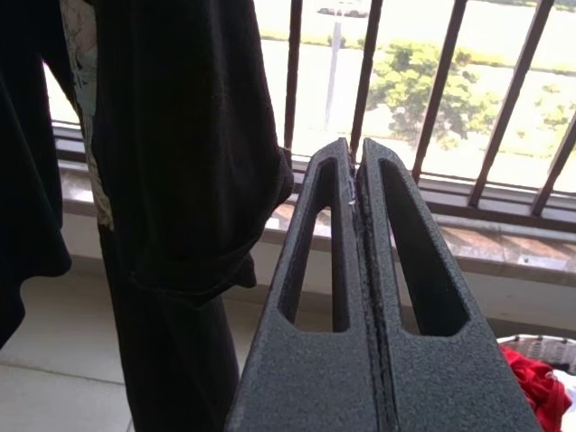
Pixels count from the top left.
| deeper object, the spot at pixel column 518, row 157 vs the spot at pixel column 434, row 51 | spot at pixel column 518, row 157 |
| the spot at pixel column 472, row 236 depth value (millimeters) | 1189 |
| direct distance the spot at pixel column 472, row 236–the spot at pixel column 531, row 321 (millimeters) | 262 |
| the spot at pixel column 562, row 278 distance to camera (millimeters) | 1147 |
